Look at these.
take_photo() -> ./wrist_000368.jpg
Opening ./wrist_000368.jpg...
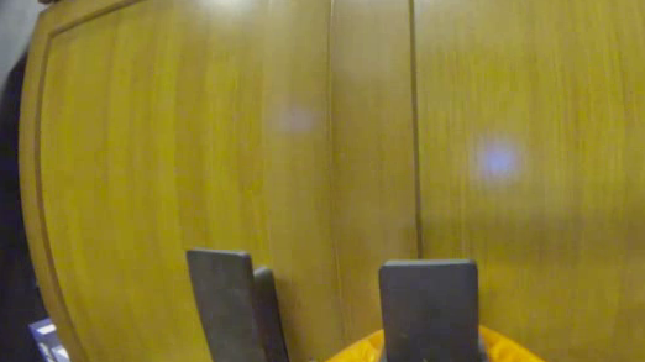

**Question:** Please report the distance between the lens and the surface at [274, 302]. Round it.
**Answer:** From the lens, the surface at [274, 302] is about 17 centimeters away.

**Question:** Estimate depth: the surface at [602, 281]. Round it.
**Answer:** The distance between the camera and the surface at [602, 281] comes out to 12 centimeters.

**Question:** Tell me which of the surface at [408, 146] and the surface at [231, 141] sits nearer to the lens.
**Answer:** Weighing the surface at [408, 146] against the surface at [231, 141] for camera distance, the nearer is the surface at [408, 146].

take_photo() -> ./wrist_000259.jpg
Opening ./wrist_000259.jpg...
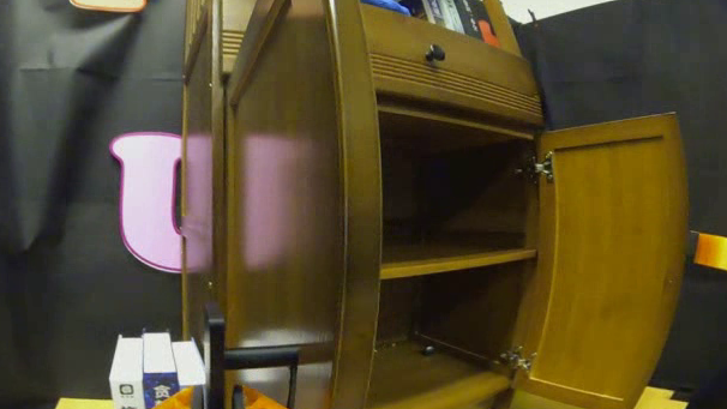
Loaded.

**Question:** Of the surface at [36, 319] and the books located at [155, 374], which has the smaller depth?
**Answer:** In the depth comparison of the surface at [36, 319] and the books located at [155, 374], the closer one is the books located at [155, 374].

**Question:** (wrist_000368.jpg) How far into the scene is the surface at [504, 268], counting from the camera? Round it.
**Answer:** The image puts the surface at [504, 268] at a depth of 14 centimeters.

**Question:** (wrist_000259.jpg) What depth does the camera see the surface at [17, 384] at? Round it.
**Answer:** The range from the camera to the surface at [17, 384] is 39 centimeters.

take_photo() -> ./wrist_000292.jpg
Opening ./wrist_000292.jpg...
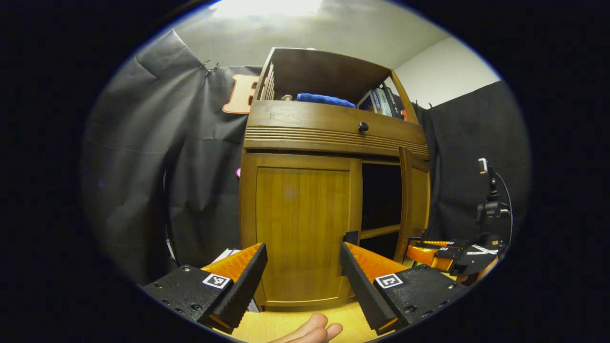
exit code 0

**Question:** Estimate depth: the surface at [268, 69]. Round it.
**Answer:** The depth of the surface at [268, 69] is 40 centimeters.

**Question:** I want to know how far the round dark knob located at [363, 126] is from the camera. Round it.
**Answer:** The distance between the lens and the round dark knob located at [363, 126] is 33 centimeters.

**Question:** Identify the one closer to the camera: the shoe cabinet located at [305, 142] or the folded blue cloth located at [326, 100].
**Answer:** The nearer to the camera, of the shoe cabinet located at [305, 142] and the folded blue cloth located at [326, 100], is the shoe cabinet.

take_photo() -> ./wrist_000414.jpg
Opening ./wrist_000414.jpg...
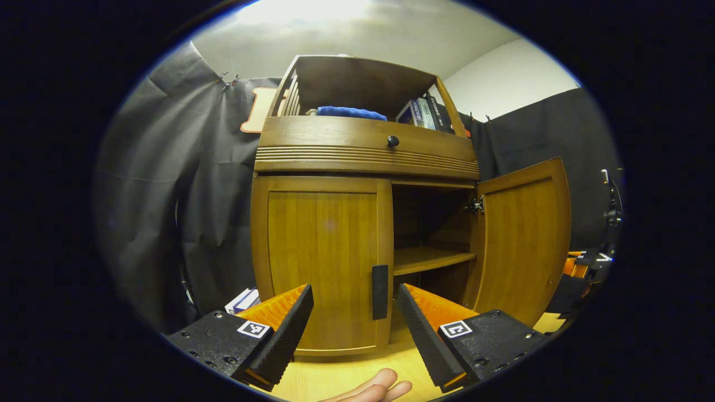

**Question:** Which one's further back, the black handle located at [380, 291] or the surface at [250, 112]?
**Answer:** Depth comparison of the black handle located at [380, 291] and the surface at [250, 112]: the farther is the surface at [250, 112].

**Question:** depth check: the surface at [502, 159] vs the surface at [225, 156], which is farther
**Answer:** Ranking the surface at [502, 159] and the surface at [225, 156] by depth, the farther comes out as the surface at [502, 159].

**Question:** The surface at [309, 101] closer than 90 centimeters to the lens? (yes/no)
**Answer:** Yes.

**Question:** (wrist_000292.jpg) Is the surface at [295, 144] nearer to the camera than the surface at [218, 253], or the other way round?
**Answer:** The nearer to the camera, of the surface at [218, 253] and the surface at [295, 144], is the surface at [295, 144].

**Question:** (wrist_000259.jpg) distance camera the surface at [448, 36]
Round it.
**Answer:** The range from the camera to the surface at [448, 36] is 52 centimeters.

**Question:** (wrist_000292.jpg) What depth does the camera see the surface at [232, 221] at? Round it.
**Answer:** The distance from the camera to the surface at [232, 221] is 64 centimeters.

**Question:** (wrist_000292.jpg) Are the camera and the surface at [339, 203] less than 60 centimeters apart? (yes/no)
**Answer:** Yes.

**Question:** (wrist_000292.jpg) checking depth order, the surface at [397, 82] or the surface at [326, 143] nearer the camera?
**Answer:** From the camera's viewpoint, the closer of the surface at [397, 82] and the surface at [326, 143] is the surface at [326, 143].

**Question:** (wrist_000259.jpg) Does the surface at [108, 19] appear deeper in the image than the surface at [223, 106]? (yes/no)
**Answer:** Yes.

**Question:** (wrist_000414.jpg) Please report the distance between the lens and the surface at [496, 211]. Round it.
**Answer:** From where the picture was taken, the surface at [496, 211] is about 35 centimeters away.

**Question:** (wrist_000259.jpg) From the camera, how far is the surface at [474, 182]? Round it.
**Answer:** Measured from the camera, the surface at [474, 182] is 79 centimeters away.

